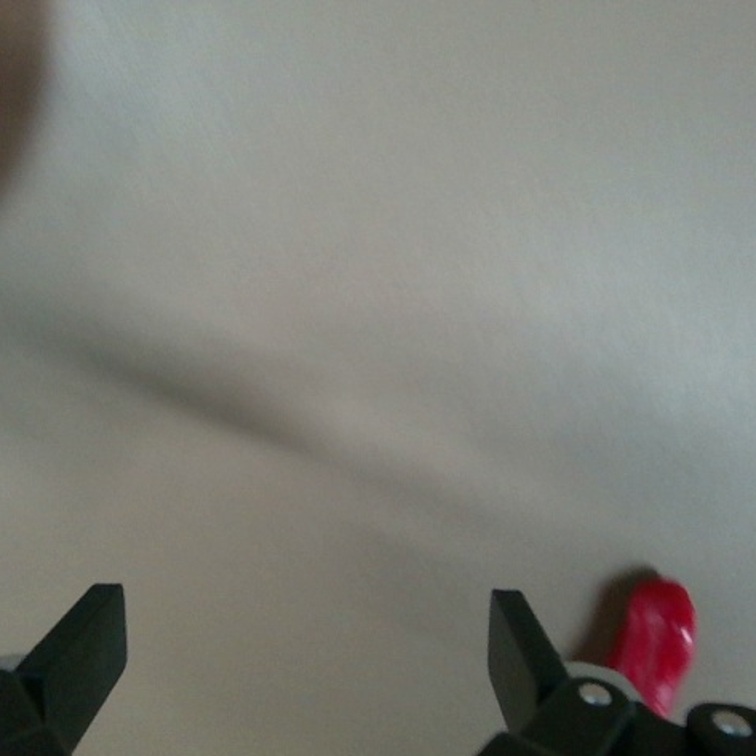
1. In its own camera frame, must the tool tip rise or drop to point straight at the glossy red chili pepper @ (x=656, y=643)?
down
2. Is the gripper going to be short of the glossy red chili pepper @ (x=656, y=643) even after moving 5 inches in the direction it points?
no
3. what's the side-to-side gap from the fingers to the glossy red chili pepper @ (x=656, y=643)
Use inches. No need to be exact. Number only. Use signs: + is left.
-6
